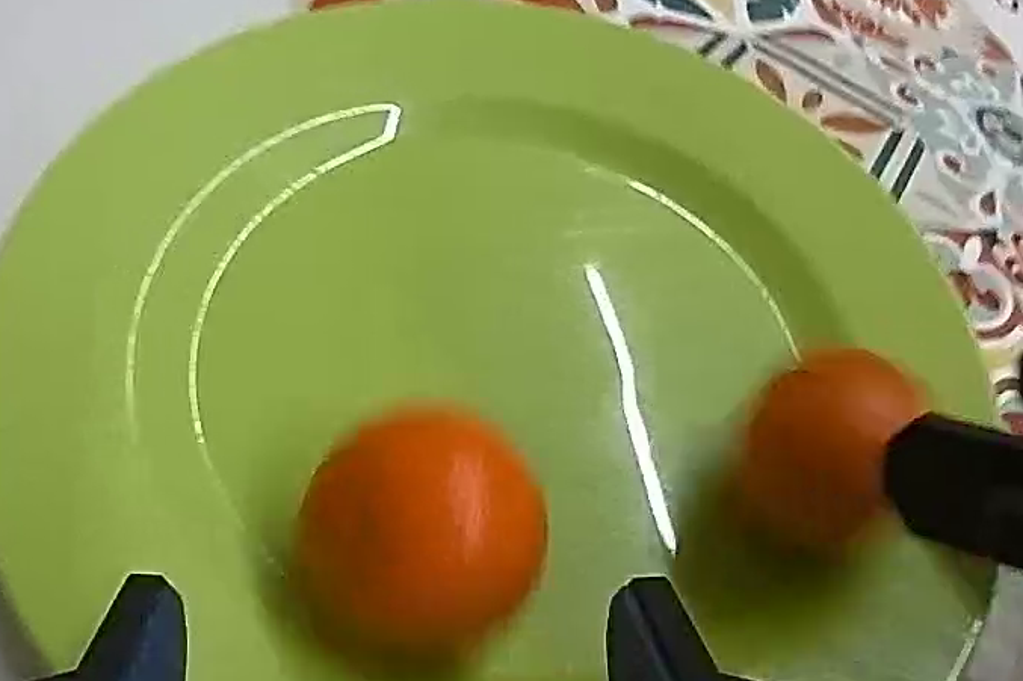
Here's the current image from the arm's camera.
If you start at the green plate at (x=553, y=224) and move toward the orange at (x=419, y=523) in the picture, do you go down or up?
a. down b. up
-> a
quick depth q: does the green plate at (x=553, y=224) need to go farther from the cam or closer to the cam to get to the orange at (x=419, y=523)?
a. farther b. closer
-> b
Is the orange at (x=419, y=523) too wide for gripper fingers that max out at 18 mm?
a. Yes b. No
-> a
